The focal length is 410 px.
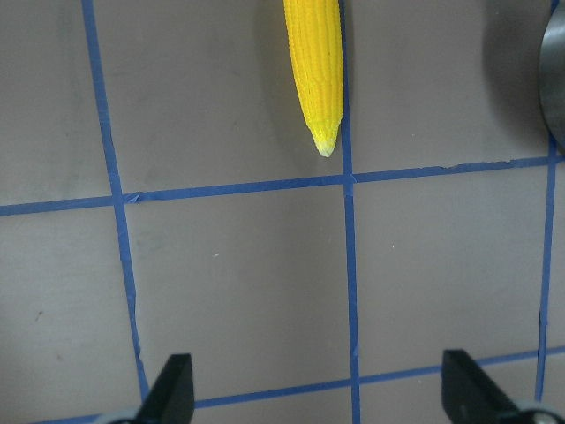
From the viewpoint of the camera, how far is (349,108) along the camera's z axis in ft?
1.377

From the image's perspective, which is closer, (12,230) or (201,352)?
(12,230)

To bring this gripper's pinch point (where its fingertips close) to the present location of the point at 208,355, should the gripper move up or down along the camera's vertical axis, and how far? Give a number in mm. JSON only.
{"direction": "down", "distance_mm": 100}

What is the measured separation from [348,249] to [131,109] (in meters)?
0.265

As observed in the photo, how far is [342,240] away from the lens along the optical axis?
44.9cm

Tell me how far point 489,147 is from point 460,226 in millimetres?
92

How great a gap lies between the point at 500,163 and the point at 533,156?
0.041 meters

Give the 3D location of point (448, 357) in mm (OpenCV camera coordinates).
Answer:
(56, 49, 140)

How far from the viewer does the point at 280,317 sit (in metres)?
0.458

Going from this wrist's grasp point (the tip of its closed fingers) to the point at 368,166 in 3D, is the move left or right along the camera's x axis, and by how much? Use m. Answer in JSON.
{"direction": "right", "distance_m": 0.078}

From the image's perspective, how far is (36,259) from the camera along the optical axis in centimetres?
41.1

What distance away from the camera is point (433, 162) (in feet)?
1.455

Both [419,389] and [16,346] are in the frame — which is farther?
[419,389]

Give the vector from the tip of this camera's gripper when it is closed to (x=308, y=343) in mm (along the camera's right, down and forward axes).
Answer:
(16, 91, 308)

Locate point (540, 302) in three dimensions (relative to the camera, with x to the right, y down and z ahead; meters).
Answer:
(0.314, 0.109, 0.498)

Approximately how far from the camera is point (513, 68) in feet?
1.421

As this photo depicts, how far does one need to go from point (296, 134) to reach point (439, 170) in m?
0.162

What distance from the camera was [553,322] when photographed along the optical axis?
0.507 m

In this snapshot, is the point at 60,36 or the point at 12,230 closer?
the point at 60,36

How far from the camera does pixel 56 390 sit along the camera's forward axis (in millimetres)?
442

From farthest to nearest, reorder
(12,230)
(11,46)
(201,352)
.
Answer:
(201,352)
(12,230)
(11,46)

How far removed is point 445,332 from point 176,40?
43.7cm

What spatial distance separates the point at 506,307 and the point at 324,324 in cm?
22.4

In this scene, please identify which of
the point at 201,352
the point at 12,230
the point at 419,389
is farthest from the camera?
the point at 419,389

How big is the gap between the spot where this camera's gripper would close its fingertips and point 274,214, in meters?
0.279

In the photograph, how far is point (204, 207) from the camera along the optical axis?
1.383ft

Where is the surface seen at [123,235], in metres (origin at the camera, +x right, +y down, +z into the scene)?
(-0.163, 0.022, 0.417)
